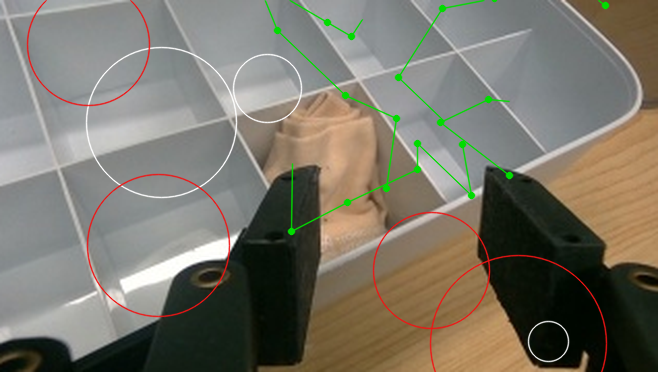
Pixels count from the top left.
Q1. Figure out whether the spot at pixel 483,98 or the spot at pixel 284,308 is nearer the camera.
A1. The spot at pixel 284,308.

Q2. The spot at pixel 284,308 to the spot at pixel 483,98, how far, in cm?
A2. 18.2 cm.

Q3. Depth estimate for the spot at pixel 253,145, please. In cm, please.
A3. 20.3 cm.

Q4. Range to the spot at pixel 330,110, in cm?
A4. 19.6 cm.

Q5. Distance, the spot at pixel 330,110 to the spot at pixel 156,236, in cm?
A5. 9.7 cm.

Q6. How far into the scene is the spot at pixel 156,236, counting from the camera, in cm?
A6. 20.8 cm.

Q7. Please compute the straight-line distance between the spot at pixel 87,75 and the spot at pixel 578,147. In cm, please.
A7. 23.2 cm.

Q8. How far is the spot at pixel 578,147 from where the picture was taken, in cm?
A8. 18.0 cm.

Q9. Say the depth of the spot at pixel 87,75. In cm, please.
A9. 22.9 cm.

